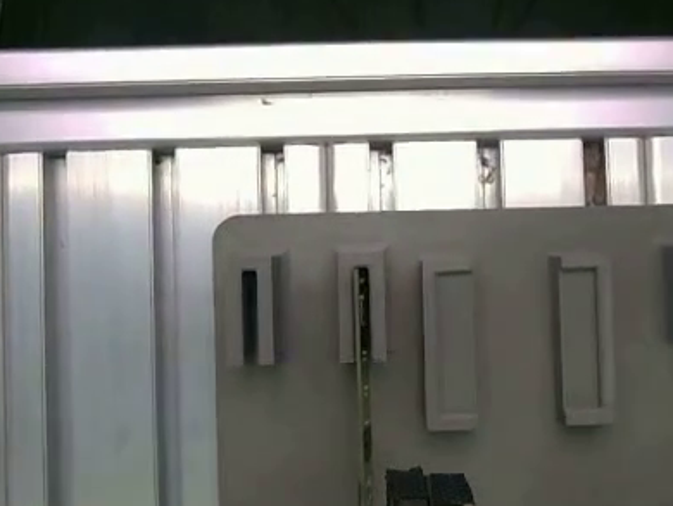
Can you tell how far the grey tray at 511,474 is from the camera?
It's 240 mm away.
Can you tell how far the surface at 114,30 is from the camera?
It's 1094 mm away.
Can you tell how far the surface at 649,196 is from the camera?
It's 248 mm away.
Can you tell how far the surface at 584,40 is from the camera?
It's 249 mm away.
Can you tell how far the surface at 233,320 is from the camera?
It's 222 mm away.
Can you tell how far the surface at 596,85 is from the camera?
It's 251 mm away.
